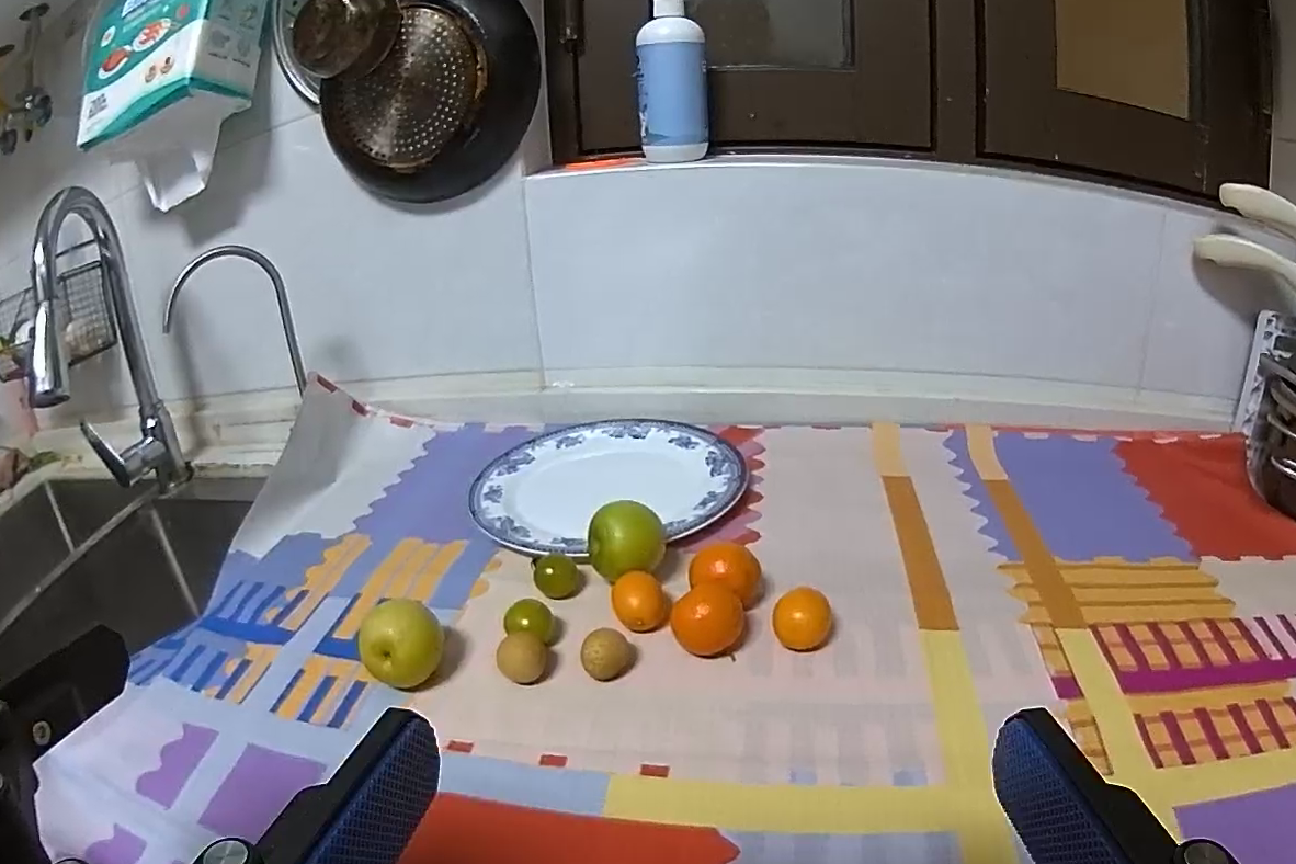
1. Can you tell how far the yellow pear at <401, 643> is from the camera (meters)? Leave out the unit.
0.326
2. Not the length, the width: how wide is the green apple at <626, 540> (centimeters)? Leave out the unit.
4.7
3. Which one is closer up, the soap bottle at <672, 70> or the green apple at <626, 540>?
green apple
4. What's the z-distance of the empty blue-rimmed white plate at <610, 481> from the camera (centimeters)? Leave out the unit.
54.8
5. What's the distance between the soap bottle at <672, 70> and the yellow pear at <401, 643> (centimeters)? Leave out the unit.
48.4
